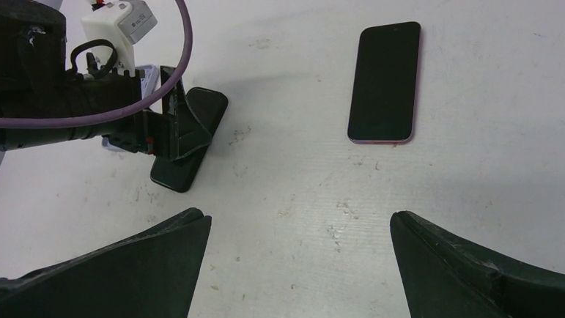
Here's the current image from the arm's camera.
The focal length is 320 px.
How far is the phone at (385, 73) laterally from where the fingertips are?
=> Right by 0.095 metres
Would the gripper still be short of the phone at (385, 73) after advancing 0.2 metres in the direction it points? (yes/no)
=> Yes
